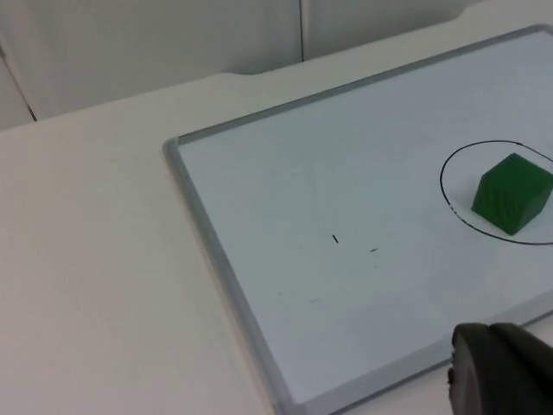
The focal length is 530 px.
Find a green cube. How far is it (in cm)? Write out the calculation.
Pixel: (513, 192)
Endpoints: (492, 222), (531, 162)
Span in pixels = sqrt((531 - 492)^2 + (222 - 162)^2) = 72 px
Actual span: about 6.7 cm
Distance = focal length * actual span / span in pixels = 530 * 6.7 / 72 = 49.3 cm
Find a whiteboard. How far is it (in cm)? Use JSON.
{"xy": [352, 270], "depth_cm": 50.3}
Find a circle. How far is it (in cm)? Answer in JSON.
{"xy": [460, 207], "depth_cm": 54.8}
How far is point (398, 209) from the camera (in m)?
0.55
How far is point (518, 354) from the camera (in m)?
0.10
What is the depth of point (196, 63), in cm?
75.4
